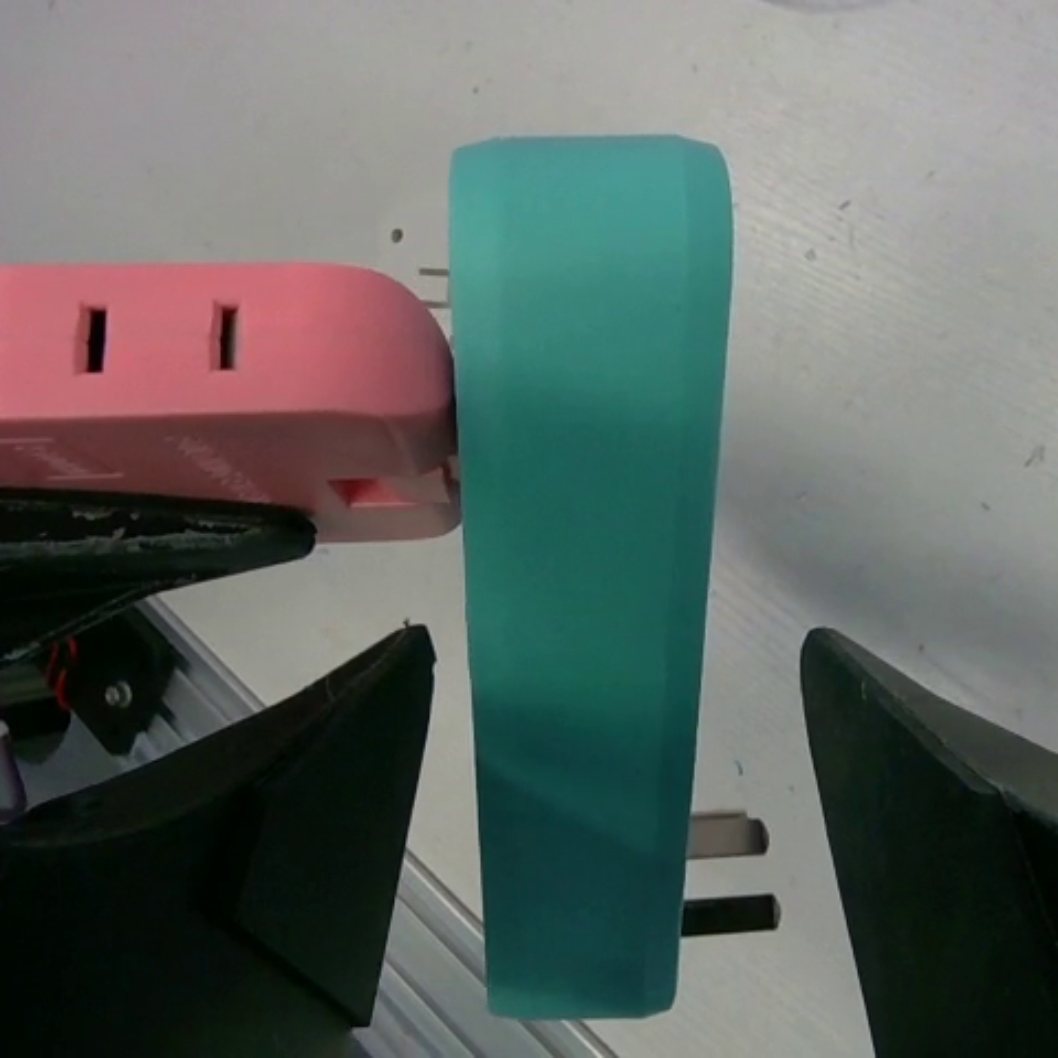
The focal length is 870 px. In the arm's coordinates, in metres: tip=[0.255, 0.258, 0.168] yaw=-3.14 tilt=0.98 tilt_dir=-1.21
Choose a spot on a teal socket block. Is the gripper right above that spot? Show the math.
Teal socket block: at (585, 552)
Going straight down, the gripper lands at: (615, 647)
Error right in the image ≈ 0.019 m (measured in the arm's xy plane; from this camera angle, the point appears left of the landing spot)
Error up in the image ≈ 0.016 m
Image right, in the arm's axes = (cos(yaw), sin(yaw)) = (cos(-3.14), sin(-3.14)) = (-1.000, -0.002)
Image up, in the arm's axes = (-sin(yaw), cos(yaw)) = (0.002, -1.000)
Move = error right × image right + error up × image up = 0.019 × (-1.000, -0.002) + 0.016 × (0.002, -1.000) = (-0.019, -0.016) m
Goal = tip + move = (0.255, 0.258) + (-0.019, -0.016) = (0.236, 0.242) m
Length of the move = √((-0.019)² + (-0.016)²) = 0.025 m
Lined up (within 0.02 m)? 0.025 ≥ 0.02, so no
